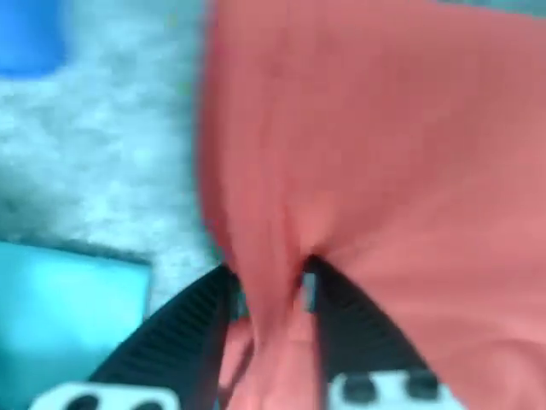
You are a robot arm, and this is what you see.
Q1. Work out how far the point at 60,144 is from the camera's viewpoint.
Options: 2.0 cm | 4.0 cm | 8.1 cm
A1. 8.1 cm

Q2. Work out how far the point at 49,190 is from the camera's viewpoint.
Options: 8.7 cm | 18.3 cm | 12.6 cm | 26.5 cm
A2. 8.7 cm

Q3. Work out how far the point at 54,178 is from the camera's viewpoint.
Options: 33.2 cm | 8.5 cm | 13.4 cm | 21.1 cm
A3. 8.5 cm

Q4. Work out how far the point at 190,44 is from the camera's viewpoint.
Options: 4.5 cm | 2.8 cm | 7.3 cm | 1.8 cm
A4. 7.3 cm

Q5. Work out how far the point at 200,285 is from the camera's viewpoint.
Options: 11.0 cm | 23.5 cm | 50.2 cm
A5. 11.0 cm

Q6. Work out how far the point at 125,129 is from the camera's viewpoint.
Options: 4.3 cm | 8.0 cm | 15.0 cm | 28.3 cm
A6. 8.0 cm

